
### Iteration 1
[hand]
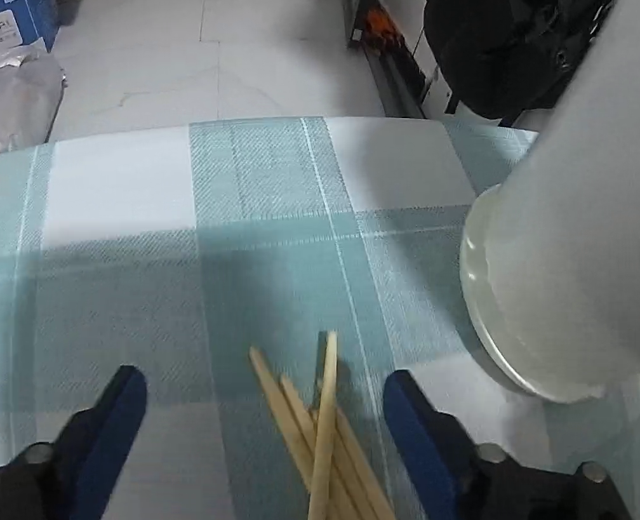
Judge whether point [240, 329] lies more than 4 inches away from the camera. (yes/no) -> Yes.
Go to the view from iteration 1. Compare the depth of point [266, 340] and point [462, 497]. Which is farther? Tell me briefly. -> Point [266, 340] is farther.

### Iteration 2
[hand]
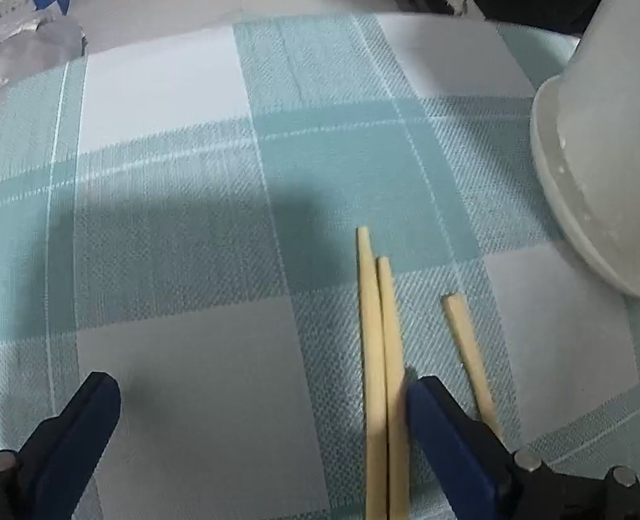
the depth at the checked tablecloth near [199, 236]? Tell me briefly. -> The camera is 5.0 inches from the checked tablecloth near [199, 236].
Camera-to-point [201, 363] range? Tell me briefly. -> I'd estimate 4.5 inches.
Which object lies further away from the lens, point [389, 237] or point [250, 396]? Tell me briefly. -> Farther: point [389, 237]
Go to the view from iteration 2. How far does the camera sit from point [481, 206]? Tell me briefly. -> Point [481, 206] sits about 5.6 inches away.
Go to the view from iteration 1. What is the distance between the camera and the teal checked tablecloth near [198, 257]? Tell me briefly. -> 6.2 inches or so.

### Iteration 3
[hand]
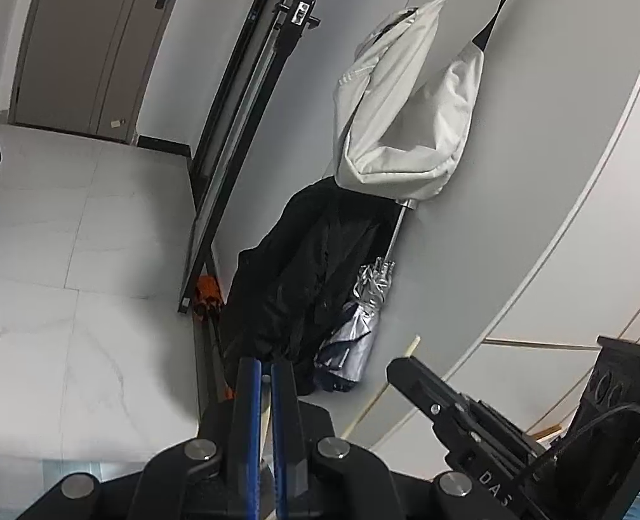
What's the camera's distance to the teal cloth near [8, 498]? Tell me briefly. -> It's roughly 10.2 inches from the lens.
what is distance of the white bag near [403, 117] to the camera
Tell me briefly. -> 20.8 inches, roughly.
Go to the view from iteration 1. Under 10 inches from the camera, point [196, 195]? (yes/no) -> Yes.
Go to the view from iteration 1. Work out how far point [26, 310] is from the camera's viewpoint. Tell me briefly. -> The camera is 5.1 inches from point [26, 310].

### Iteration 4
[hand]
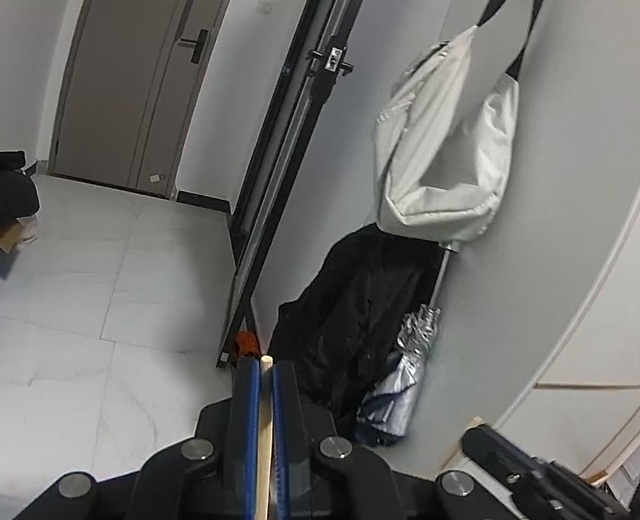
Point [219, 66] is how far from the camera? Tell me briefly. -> Around 81.3 inches.
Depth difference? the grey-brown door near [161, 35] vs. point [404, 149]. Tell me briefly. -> It's 55.5 inches deeper.
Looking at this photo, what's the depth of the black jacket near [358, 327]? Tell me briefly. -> About 21.1 inches.
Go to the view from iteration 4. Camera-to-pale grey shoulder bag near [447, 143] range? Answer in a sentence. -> The camera is 20.8 inches from the pale grey shoulder bag near [447, 143].
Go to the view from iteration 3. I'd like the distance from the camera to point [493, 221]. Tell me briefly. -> Close to 18.6 inches.
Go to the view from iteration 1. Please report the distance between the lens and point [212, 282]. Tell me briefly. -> Its depth is about 6.0 inches.
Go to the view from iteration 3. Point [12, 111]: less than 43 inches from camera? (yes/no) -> No.
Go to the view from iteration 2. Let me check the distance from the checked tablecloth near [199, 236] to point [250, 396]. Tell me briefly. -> About 2.2 inches.
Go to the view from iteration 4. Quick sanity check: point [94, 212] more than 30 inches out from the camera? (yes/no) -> Yes.
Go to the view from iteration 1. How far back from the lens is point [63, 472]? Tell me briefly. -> Around 2.2 inches.
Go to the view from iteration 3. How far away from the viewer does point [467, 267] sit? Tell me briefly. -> Roughly 19.7 inches from the viewpoint.
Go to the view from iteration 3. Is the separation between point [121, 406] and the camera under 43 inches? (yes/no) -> Yes.
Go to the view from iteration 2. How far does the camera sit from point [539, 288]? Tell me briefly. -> The camera is 5.3 inches from point [539, 288].
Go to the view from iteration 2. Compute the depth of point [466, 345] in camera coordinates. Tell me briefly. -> Approximately 4.8 inches.
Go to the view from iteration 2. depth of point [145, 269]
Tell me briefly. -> Estimated at 4.8 inches.
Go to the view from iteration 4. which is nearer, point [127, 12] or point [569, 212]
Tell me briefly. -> Point [569, 212] is in front.
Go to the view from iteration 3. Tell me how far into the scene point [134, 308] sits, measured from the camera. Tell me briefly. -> I'd say 45.3 inches.
